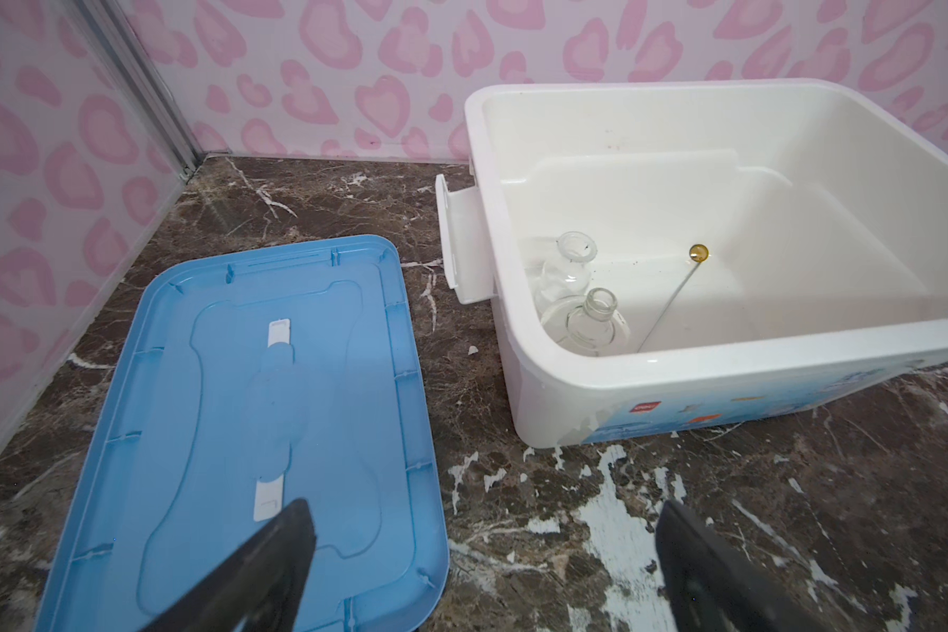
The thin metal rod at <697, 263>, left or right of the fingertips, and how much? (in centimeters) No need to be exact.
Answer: 26 cm to the right.
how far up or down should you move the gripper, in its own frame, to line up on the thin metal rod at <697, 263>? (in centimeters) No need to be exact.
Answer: 5 cm down.
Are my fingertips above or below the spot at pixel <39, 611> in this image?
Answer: Above.
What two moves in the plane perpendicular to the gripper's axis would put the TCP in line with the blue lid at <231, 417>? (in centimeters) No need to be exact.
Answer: 20 cm to the left and 11 cm down.
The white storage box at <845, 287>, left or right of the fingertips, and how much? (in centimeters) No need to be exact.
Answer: 30 cm to the right.
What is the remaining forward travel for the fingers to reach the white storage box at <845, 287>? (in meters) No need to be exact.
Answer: 0.21 m.
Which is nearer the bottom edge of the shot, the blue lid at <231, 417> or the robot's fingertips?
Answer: The robot's fingertips.
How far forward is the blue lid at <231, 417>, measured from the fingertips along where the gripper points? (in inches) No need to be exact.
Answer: 7 in.
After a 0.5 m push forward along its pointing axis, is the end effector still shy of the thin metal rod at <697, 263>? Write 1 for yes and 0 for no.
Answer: 0
